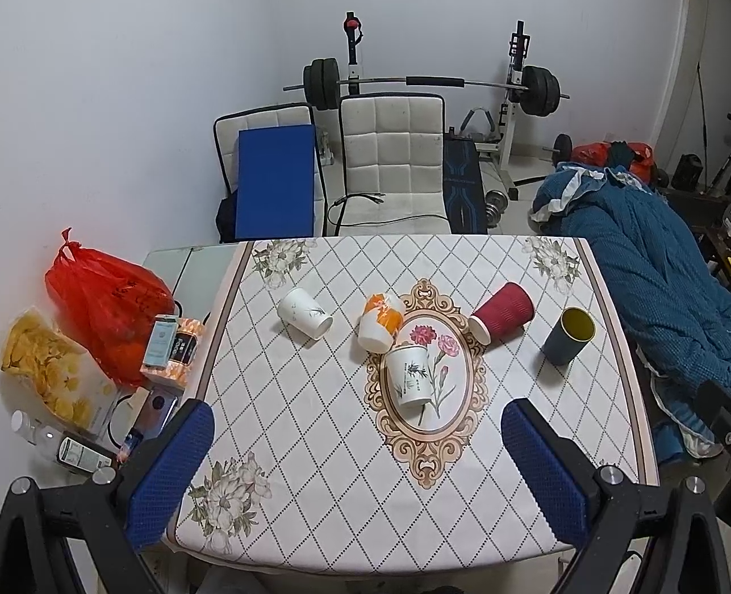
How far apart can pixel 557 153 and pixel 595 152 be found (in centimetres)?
35.5

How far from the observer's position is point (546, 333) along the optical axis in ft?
2.030

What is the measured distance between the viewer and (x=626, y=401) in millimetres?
509

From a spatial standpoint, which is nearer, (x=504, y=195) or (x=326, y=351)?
(x=326, y=351)

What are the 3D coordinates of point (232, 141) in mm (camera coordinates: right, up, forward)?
(-516, 608, 1190)

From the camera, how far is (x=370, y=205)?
1346mm

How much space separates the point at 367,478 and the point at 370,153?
114.4 cm

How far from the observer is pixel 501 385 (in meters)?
0.565

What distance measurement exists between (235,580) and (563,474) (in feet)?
4.030

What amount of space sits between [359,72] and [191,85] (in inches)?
44.87

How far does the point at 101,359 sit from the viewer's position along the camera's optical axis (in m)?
0.544

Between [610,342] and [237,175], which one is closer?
[610,342]

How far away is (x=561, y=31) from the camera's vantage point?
1.475 m

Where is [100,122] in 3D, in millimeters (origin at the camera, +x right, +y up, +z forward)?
(-616, 412, 562)

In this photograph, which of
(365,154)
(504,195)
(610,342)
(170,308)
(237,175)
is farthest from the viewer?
(504,195)

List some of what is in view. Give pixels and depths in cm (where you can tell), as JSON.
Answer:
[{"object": "white cup", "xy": [305, 313], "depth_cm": 61.3}, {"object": "snack bag", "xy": [51, 367]}, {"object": "red plastic bag", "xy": [108, 299], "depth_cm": 53.3}, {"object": "barbell rack", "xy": [429, 82], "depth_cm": 167.6}, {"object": "patterned tablecloth", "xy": [332, 441], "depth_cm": 52.5}, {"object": "red ribbed cup", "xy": [504, 310], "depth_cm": 57.8}]

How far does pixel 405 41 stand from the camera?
1.683 m

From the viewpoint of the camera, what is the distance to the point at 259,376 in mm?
601
